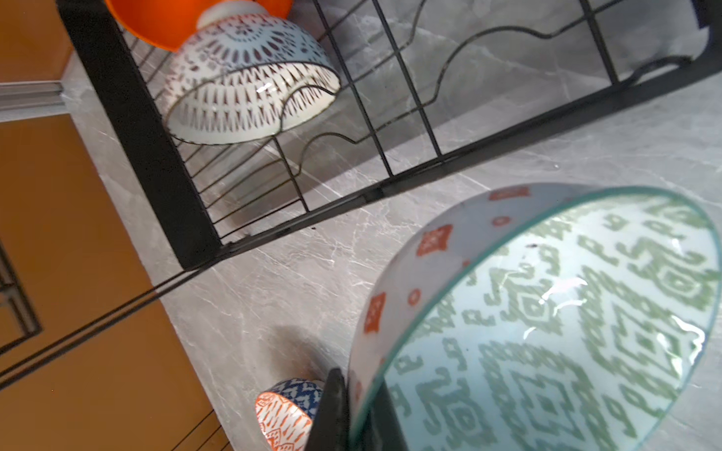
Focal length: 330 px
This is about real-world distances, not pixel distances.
Q: Length of the straight line joining the point at (489, 386) and the point at (610, 239)? Reply in plain English.
A: Around 0.068 m, point to point.
Q: In terms of distance from the camera, does the point at (233, 202) exceed the point at (489, 386)?
A: Yes.
Q: The point at (314, 63) and the point at (461, 269): which of them is farther from the lens? Reply in plain English.
A: The point at (314, 63) is further away.
Q: Find the depth of the point at (473, 114). Reply in plain English.
A: It's roughly 0.207 m from the lens.
